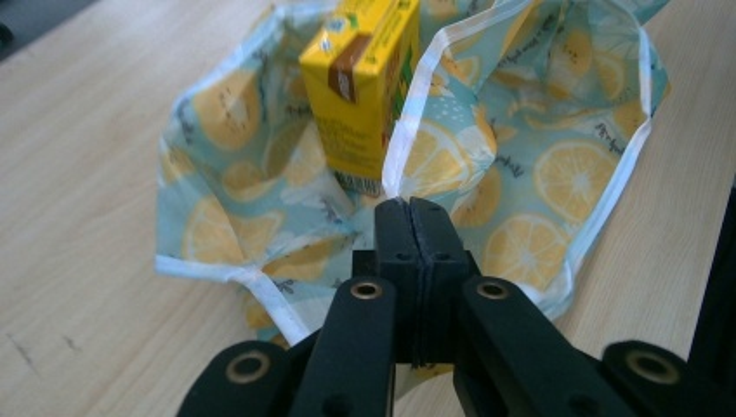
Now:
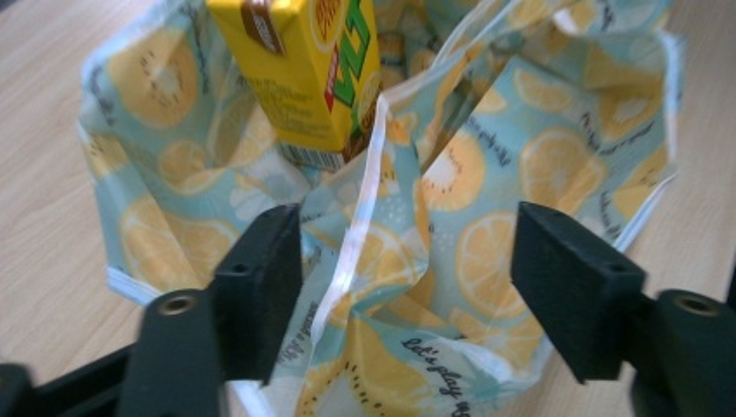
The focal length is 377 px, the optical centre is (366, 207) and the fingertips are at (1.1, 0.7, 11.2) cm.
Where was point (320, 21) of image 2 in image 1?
[387, 79]
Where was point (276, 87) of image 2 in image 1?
[340, 126]
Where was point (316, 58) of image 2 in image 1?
[381, 106]
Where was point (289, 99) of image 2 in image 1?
[349, 136]
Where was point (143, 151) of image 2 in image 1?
[210, 168]
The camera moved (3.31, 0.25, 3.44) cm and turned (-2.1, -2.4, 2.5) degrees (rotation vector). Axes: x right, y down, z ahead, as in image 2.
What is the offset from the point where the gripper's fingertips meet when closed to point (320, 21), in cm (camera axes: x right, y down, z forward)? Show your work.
Match in image 1: (387, 79)
Lens distortion: small
With the camera's turn undone = (387, 79) rotated by (2.1, 2.4, -2.5) degrees = (397, 62)
Disparity in x = 397 - 320 = 77 px
Pixels from centre = 397 - 366 = 31 px
Depth = (focal length * move right - pixels from centre * move ahead) / disparity = (377 * 3.31 - 31 * 3.44) / 77 = (1247.87 - 106.64) / 77 = 1141.23 / 77 = 14.8 cm
Right of the camera = (x - centre x) * depth / focal length = (320 - 366) * 14.8 / 377 = -1.8 cm
Down from the camera = (y - centre y) * depth / focal length = (21 - 207) * 14.8 / 377 = -7.3 cm
From the fingertips = (right, down, depth) - fingertips = (-1.8, -7.3, 14.8) - (1.1, 0.7, 11.2) = (-2.9, -8.0, 3.6) cm
If I closed now, would that point be between the fingertips? no
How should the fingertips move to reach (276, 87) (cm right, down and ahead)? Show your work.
Match in image 1: (340, 126)
Lens distortion: small
With the camera's turn undone = (340, 126) rotated by (2.1, 2.4, -2.5) degrees = (352, 113)
Disparity in x = 352 - 276 = 76 px
Pixels from centre = 352 - 366 = -14 px
Depth = (focal length * move right - pixels from centre * move ahead) / disparity = (377 * 3.31 - (-14) * 3.44) / 76 = (1247.87 - (-48.16)) / 76 = 1296.03 / 76 = 17.1 cm
Right of the camera = (x - centre x) * depth / focal length = (276 - 366) * 17.1 / 377 = -4.1 cm
Down from the camera = (y - centre y) * depth / focal length = (87 - 207) * 17.1 / 377 = -5.4 cm
From the fingertips = (right, down, depth) - fingertips = (-4.1, -5.4, 17.1) - (1.1, 0.7, 11.2) = (-5.2, -6.1, 5.9) cm
If I closed now, would that point be between the fingertips? no
